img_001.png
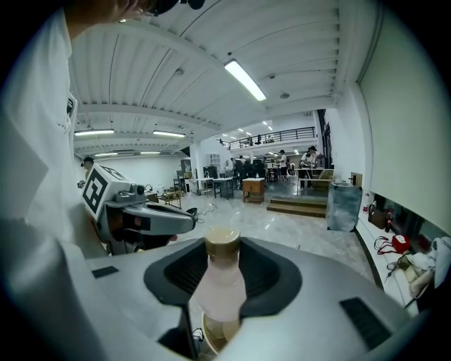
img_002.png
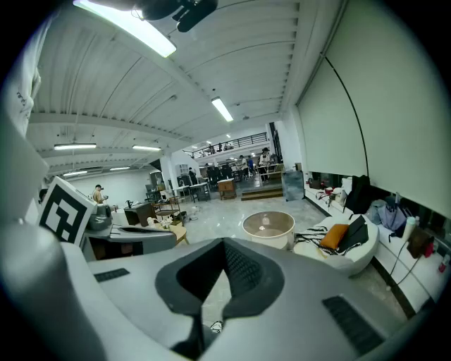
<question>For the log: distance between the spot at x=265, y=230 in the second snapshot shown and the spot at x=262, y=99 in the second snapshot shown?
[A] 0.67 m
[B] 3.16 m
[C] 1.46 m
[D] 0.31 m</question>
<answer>[B]</answer>
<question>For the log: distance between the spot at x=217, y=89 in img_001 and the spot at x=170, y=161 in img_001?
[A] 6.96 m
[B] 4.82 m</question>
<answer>[B]</answer>
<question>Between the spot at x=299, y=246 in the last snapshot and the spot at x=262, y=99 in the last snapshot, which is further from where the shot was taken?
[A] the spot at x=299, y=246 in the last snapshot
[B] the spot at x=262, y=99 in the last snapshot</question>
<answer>[B]</answer>
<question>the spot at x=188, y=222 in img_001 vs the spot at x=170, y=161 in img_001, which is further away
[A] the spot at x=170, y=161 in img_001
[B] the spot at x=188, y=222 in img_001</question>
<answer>[A]</answer>
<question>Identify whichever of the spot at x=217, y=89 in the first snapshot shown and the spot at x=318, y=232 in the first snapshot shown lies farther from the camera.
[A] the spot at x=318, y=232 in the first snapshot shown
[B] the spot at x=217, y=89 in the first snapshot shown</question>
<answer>[B]</answer>
